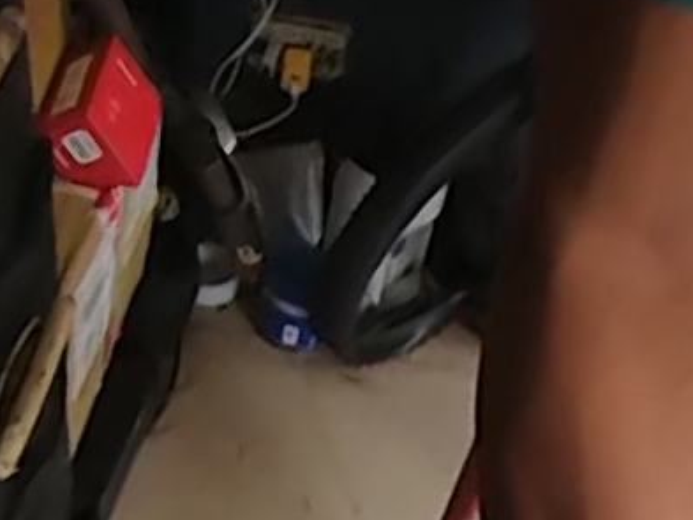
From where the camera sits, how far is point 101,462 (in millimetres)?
1199

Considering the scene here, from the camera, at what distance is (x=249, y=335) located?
57.13 inches

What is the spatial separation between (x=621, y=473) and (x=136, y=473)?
3.121 feet

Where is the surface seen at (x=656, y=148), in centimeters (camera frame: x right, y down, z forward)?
(8.4, -3.0, 33.4)

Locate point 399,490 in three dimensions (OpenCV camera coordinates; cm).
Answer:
(6.0, 26.6, 131.3)

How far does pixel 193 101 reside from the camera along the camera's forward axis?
123.3 cm

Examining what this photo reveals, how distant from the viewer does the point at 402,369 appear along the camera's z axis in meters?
1.45

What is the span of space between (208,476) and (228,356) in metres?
0.18

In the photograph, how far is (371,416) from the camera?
139.1 cm

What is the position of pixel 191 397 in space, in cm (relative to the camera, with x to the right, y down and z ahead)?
(-18.7, 16.6, 135.0)

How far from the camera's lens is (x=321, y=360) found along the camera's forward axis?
1.45 metres

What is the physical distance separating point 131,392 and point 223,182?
276 millimetres

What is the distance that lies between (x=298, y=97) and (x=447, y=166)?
245 millimetres

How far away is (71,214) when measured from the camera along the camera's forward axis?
3.102 feet

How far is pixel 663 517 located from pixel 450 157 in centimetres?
85.5

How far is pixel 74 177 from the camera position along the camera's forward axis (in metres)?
0.94

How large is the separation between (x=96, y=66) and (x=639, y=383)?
69.6 centimetres

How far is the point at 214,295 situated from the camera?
59.65 inches
